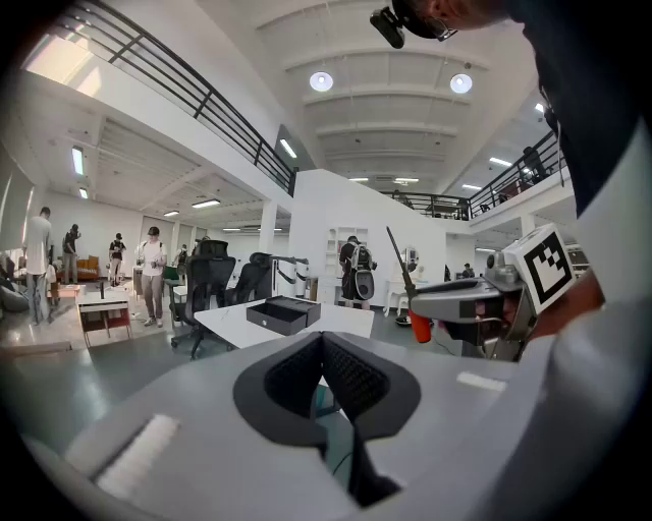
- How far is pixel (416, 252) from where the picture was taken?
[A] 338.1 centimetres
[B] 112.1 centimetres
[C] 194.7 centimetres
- [A] 338.1 centimetres
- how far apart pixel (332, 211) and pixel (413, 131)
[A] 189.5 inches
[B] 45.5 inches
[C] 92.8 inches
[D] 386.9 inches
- [A] 189.5 inches
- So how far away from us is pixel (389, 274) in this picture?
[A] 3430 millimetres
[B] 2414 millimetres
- [A] 3430 millimetres
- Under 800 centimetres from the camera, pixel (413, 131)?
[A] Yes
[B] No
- [A] Yes
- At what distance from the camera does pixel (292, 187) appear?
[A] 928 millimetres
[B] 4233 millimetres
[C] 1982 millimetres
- [B] 4233 millimetres
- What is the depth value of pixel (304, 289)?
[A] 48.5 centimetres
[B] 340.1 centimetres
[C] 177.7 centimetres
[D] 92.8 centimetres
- [B] 340.1 centimetres
